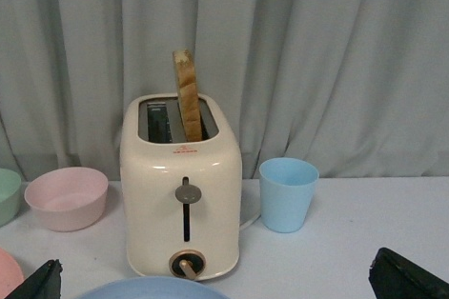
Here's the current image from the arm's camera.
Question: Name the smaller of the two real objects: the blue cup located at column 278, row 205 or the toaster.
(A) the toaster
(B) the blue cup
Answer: B

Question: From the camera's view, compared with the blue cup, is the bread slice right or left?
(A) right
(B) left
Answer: B

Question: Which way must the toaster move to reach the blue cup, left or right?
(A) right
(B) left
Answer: A

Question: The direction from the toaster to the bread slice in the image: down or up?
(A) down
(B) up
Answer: B

